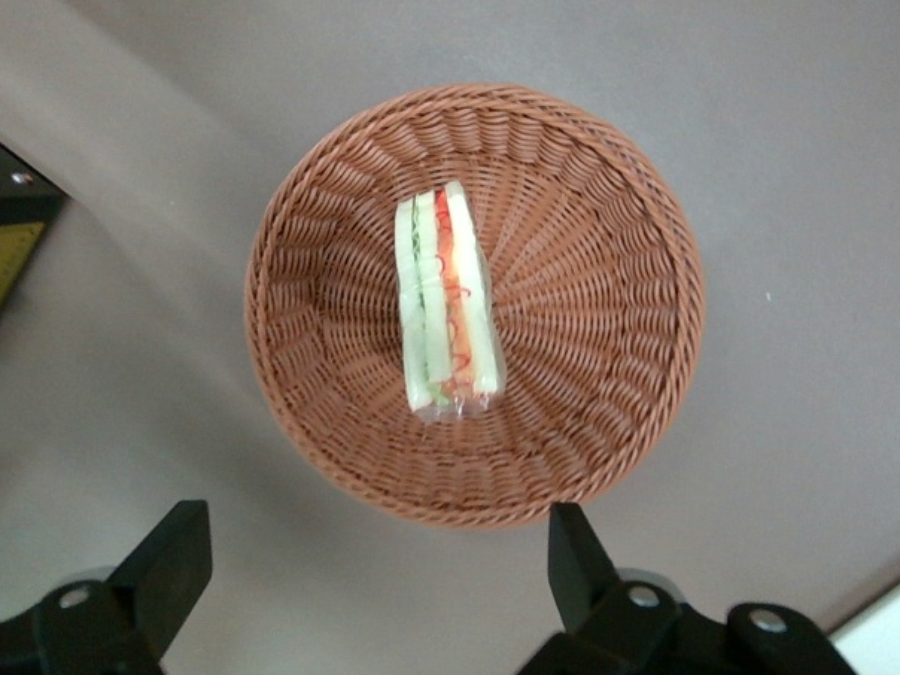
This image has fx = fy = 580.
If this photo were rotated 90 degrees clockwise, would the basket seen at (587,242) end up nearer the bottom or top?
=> bottom
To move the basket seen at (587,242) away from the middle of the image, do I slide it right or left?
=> right
